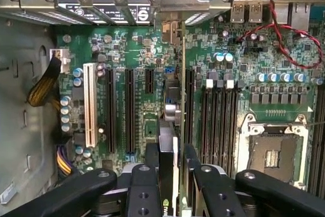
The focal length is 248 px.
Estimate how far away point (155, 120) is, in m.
0.27
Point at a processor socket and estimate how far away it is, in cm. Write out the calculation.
Position in the image: (273, 153)
Edge pixels: (236, 147), (306, 152)
Apparent size = √((306 − 236)² + (152 − 147)²) = 70 px
Actual size ≈ 7.9 cm
Depth = focal length × actual size ÷ apparent size = 248 × 7.9 ÷ 70 = 28.0 cm
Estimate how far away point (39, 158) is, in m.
0.23
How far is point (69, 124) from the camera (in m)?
0.26
